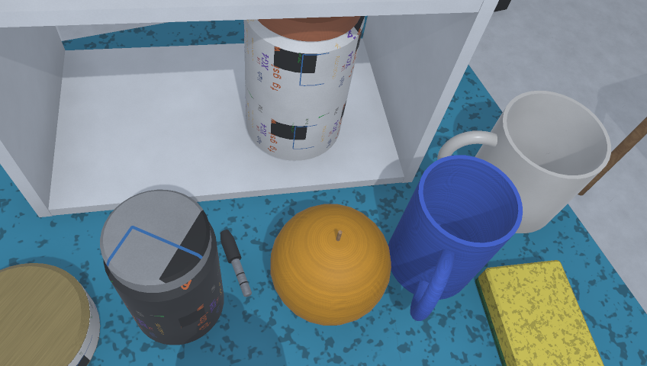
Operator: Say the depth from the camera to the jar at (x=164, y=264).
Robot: 27.4 cm
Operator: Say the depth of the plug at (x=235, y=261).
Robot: 39.1 cm
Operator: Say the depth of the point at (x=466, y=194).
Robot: 38.8 cm
